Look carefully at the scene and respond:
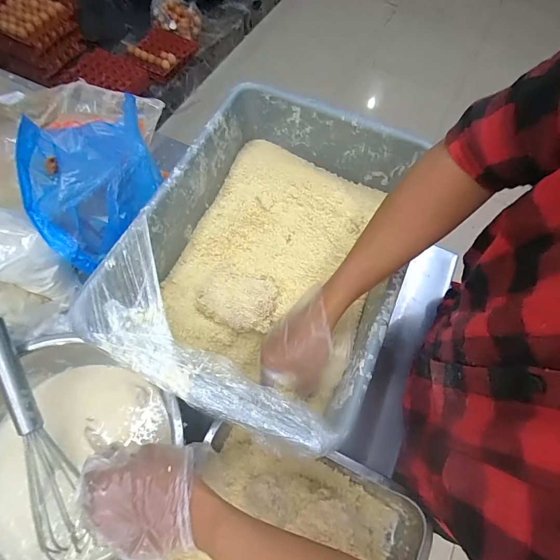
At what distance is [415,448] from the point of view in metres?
0.376

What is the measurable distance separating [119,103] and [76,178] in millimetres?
285

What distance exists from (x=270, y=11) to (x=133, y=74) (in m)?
1.132

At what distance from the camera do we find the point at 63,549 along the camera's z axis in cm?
40.0

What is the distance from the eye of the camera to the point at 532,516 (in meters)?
0.216

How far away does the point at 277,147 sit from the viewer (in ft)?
2.098

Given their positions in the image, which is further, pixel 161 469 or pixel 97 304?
pixel 97 304

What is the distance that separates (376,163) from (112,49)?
2.217 m

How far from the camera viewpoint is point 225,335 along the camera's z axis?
50.4cm

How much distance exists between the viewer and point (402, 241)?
0.371 metres

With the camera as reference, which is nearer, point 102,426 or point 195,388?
point 195,388

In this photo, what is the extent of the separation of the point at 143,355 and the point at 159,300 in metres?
0.065

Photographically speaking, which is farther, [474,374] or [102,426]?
[102,426]

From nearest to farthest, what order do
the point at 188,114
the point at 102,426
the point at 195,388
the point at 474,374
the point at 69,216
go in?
the point at 474,374
the point at 195,388
the point at 102,426
the point at 69,216
the point at 188,114

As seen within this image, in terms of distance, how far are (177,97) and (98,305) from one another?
194.7 cm

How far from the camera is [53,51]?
1.656 m

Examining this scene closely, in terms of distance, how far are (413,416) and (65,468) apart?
1.347ft

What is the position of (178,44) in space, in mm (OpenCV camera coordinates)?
(-532, -1233, 1864)

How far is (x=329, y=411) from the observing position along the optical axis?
423mm

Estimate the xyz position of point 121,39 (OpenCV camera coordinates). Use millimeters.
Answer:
(-910, -1378, 2042)

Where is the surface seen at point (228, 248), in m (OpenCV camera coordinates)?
(-0.085, -0.053, 0.588)

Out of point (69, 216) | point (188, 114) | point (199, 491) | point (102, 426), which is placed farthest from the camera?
point (188, 114)

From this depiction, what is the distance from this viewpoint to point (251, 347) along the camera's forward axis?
0.525m
